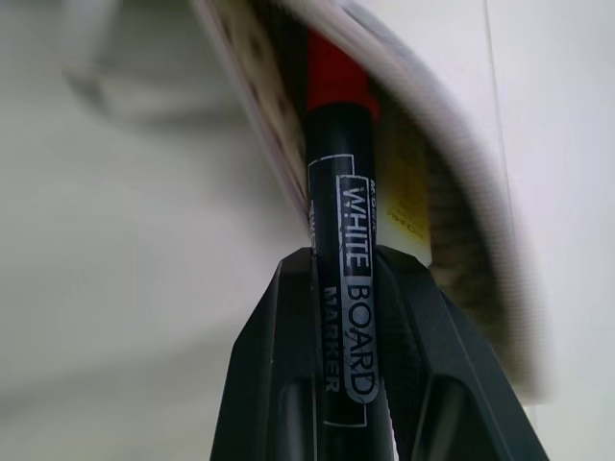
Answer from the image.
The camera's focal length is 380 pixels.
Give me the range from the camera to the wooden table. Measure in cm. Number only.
not found

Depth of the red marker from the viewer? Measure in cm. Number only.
9.1

